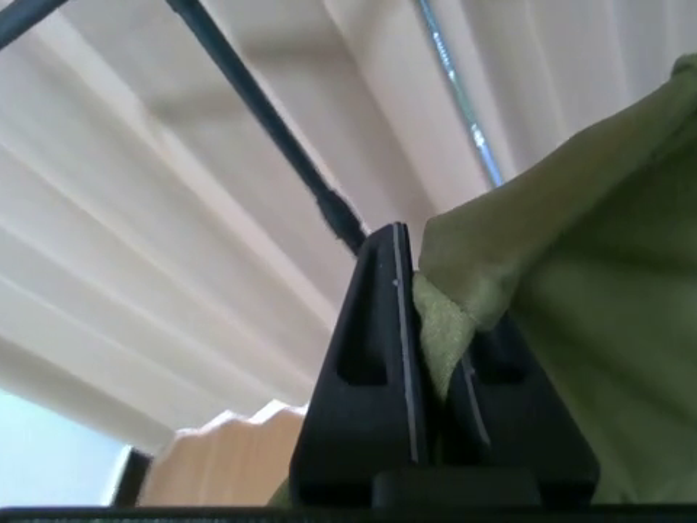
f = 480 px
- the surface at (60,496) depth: 137.6cm
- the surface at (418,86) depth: 63.8cm
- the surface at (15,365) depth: 124.1cm
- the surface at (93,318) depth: 112.7cm
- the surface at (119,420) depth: 148.3cm
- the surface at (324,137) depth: 70.5cm
